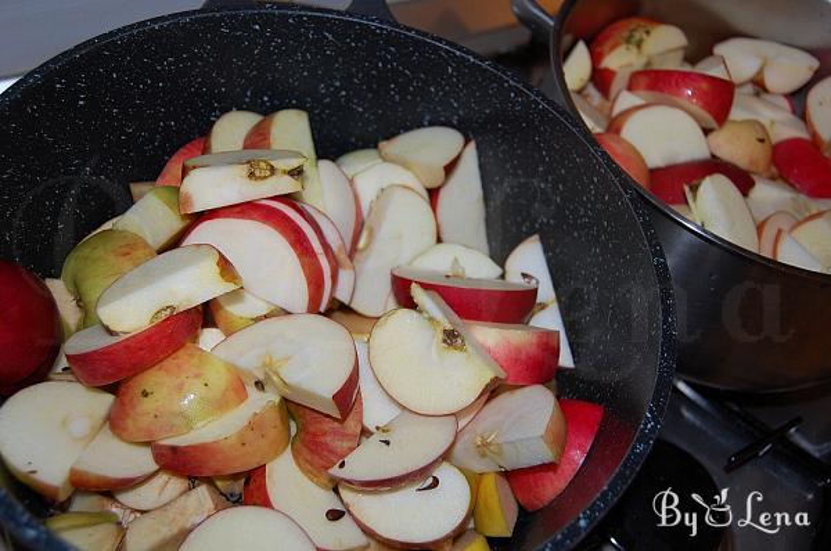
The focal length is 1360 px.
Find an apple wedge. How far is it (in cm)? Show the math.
Location: (299, 359)
Edge pixels: (230, 335), (356, 381)
Span in the image = √((356 − 230)² + (381 − 335)²) = 134 px
Physical span ≈ 6.4 cm
Depth = focal length × physical span / span in the image = 1360 × 6.4 / 134 = 65.0 cm
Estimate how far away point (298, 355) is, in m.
0.649
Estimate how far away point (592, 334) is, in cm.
71.4
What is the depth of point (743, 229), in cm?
77.3
